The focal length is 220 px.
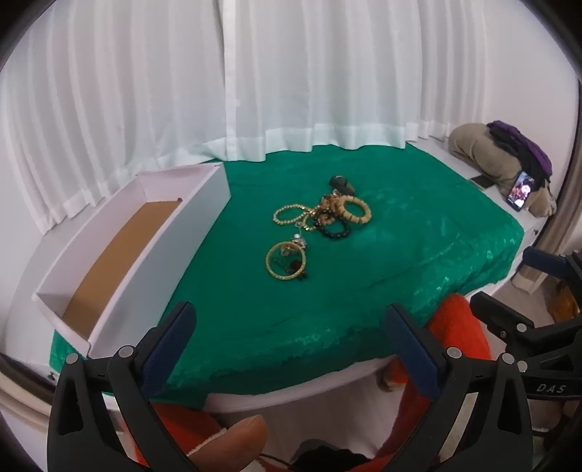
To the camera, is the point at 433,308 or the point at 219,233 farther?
the point at 219,233

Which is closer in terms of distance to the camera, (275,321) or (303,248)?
(275,321)

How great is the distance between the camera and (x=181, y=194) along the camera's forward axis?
1.871 ft

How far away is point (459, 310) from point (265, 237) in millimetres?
415

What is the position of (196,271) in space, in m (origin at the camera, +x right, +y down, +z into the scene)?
(-0.168, 0.057, 0.387)

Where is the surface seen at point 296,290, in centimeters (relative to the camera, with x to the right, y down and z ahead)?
(1.3, 7.7, 34.2)

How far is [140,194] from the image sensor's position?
575mm

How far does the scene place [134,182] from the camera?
54.1 centimetres

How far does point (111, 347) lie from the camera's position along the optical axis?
199 mm

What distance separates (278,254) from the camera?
402 millimetres

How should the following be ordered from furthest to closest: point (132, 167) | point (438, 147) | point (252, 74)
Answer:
point (438, 147) → point (132, 167) → point (252, 74)

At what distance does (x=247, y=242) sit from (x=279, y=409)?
0.67m

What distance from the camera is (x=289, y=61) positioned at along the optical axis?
1.874 ft

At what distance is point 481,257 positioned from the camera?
0.35 meters

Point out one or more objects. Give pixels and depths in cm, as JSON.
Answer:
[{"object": "white box", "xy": [160, 261], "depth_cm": 31.6}]

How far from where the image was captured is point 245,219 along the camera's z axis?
495 mm

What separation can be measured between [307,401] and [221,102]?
112.2 cm

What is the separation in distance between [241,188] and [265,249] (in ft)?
0.84
